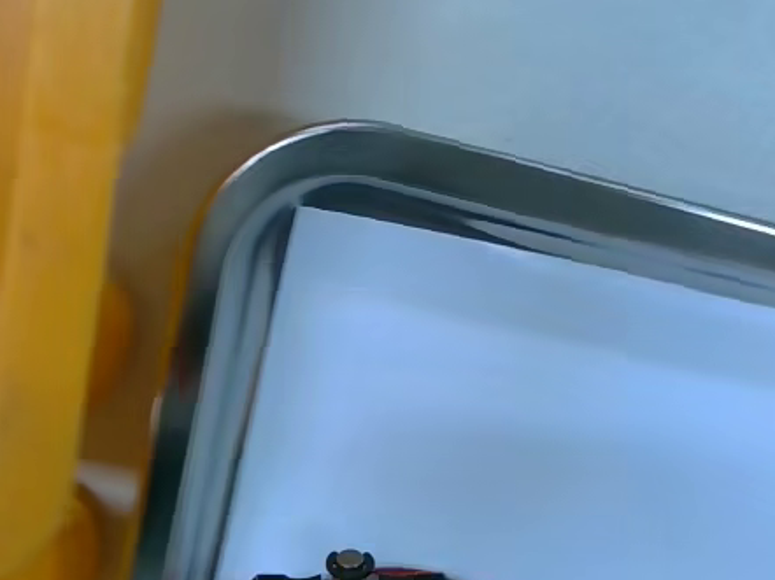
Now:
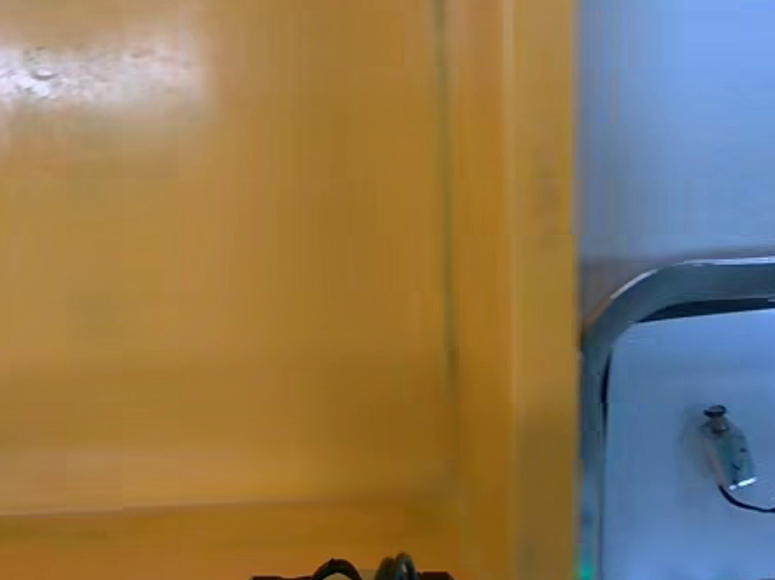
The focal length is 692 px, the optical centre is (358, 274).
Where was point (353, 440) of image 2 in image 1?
out of view
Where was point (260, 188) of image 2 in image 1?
out of view
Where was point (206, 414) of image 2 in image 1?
out of view
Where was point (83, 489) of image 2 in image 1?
out of view
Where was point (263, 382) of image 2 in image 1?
out of view
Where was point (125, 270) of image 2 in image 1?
out of view
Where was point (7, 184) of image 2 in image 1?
out of view
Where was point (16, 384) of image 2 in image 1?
out of view
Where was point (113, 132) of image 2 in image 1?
out of view
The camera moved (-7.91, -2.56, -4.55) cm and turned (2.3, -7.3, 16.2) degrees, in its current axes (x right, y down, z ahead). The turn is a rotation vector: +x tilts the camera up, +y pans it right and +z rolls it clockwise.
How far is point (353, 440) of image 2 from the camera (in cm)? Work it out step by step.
In image 1: out of view, so can't triangulate
Estimated depth ~ 23.8 cm
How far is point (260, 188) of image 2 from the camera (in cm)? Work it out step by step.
In image 1: out of view, so can't triangulate
Estimated depth ~ 21.9 cm
